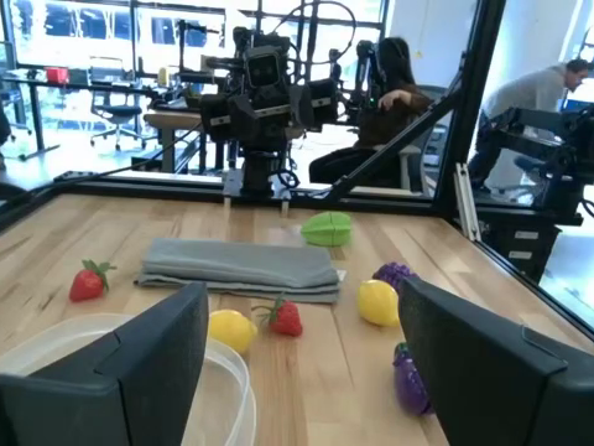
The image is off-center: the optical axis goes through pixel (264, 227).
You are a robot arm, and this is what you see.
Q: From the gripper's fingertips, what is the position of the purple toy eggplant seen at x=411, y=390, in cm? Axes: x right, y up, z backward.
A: (10.2, -10.7, -19.6)
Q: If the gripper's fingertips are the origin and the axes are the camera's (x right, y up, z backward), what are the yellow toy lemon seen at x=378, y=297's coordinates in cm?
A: (10.6, -5.4, -30.2)
